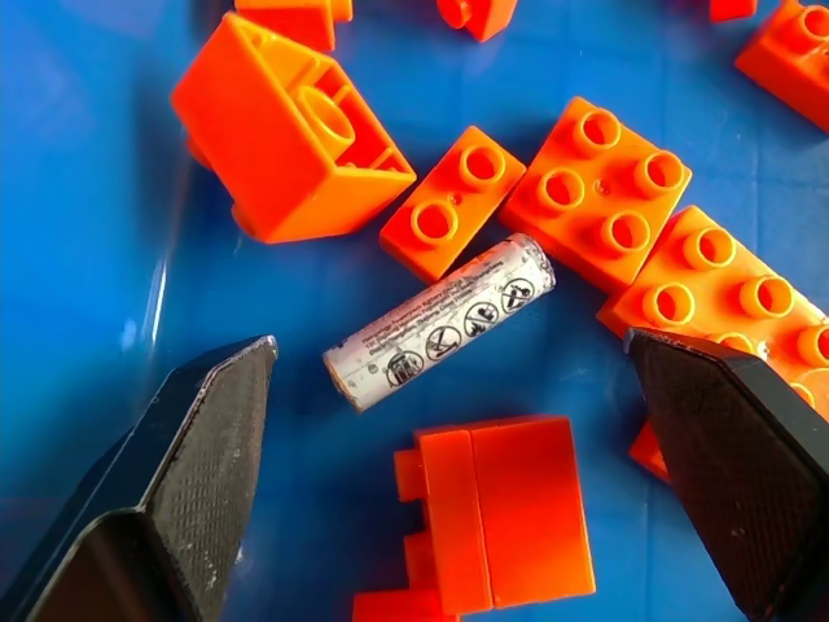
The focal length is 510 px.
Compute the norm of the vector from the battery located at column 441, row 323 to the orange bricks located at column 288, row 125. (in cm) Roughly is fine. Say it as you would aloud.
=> Five centimetres
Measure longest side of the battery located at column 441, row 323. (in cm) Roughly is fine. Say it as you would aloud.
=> Five centimetres
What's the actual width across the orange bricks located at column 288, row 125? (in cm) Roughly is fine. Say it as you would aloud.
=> Four centimetres
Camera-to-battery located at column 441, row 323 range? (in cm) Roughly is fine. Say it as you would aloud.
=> Ten centimetres
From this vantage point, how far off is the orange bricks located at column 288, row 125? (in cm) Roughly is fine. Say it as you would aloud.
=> Nine centimetres
